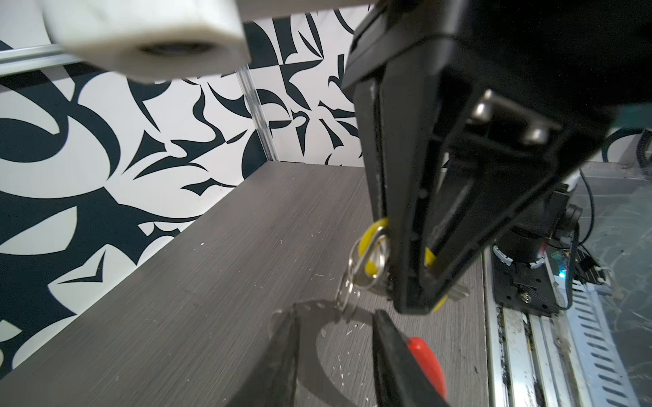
Which is nearer to the camera, would you say: the point at (x=567, y=169) or the point at (x=555, y=343)?
the point at (x=567, y=169)
whats closer to the camera the point at (x=177, y=139) or the point at (x=196, y=260)
the point at (x=196, y=260)
how far away is the point at (x=530, y=330) from the camera in this shot
No need to be exact. Don't use digits.
thirty-one centimetres
What depth does the camera see the point at (x=181, y=120) at? No need to be exact. Don't use digits.
sixty-four centimetres
Compute the depth of the point at (x=299, y=179) in camera coordinates. No need to be exact. Don't use digits.
seventy-three centimetres
